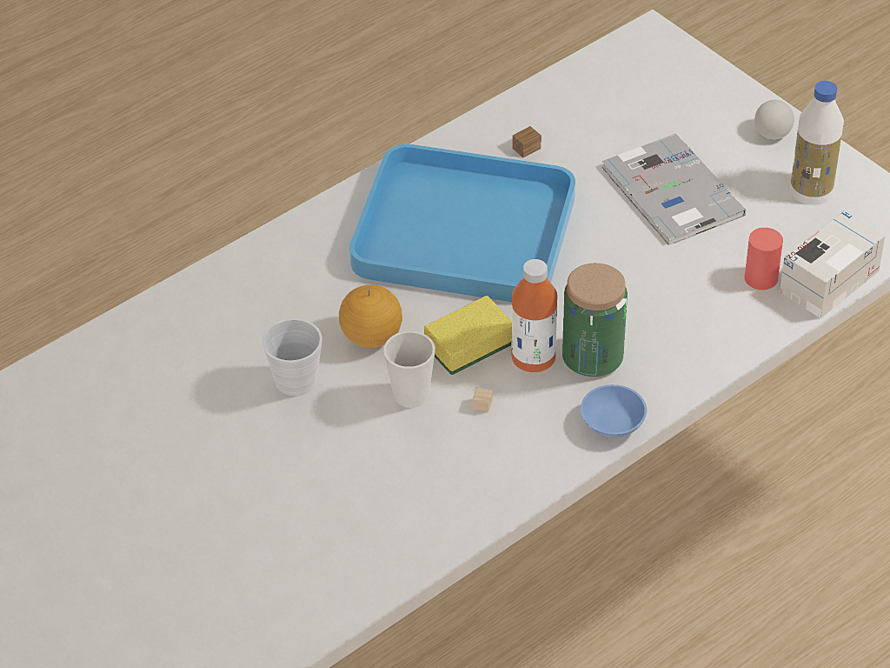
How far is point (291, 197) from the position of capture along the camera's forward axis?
3977mm

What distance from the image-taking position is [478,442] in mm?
2772

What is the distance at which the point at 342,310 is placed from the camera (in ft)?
9.362

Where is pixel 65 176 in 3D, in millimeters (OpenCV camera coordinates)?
(-698, -290, 4027)

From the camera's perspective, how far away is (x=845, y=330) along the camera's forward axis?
146.73 inches

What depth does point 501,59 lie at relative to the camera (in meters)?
4.237

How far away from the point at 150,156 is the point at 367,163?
403mm

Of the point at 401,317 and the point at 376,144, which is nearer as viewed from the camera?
the point at 401,317

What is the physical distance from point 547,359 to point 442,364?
13.8cm

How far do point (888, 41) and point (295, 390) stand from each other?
189.4 cm

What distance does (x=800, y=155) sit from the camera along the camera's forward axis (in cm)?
301.2

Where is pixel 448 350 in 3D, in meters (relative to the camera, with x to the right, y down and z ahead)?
(0.004, 0.021, 2.830)

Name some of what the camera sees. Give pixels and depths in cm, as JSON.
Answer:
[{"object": "block", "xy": [527, 142], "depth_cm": 312.5}, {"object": "cylinder", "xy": [763, 258], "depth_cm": 290.7}]

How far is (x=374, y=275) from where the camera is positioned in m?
2.967

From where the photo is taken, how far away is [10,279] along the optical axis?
3844 mm

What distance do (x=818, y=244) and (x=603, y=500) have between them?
0.728 meters

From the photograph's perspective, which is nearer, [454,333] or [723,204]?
[454,333]

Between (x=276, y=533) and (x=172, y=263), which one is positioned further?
(x=172, y=263)
